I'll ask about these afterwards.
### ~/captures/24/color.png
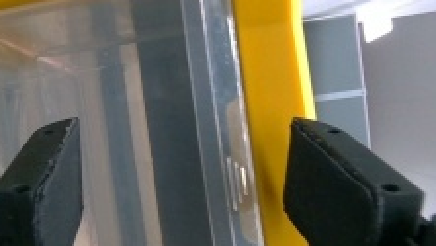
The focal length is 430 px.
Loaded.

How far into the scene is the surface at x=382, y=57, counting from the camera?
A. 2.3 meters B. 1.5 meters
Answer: A
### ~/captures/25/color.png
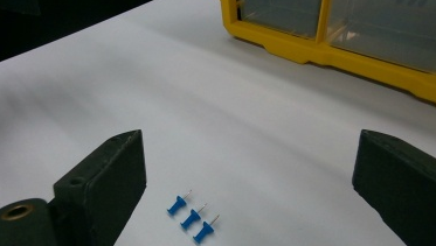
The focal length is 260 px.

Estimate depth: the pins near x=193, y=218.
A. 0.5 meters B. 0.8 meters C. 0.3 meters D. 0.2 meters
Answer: D
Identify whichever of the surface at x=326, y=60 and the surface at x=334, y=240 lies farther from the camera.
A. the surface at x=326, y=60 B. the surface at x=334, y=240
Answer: A
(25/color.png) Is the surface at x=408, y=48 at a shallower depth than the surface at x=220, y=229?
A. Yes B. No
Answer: B
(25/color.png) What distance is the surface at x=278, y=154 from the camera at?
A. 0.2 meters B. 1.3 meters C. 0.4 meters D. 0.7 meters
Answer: A
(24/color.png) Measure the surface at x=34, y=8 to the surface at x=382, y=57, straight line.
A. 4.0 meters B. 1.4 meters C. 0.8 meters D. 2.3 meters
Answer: D
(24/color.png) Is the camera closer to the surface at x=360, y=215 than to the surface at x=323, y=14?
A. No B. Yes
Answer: B
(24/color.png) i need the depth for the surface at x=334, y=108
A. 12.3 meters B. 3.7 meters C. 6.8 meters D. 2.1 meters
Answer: D
